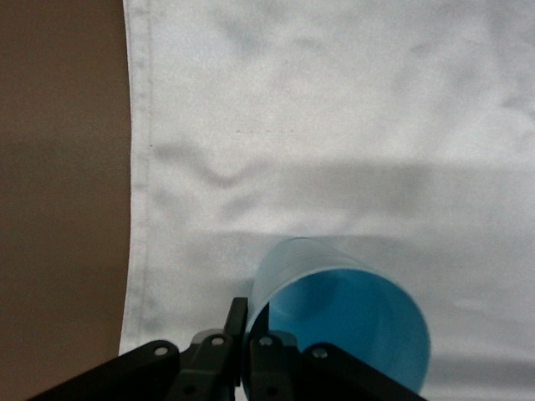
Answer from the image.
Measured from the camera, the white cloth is 19.8 cm away.
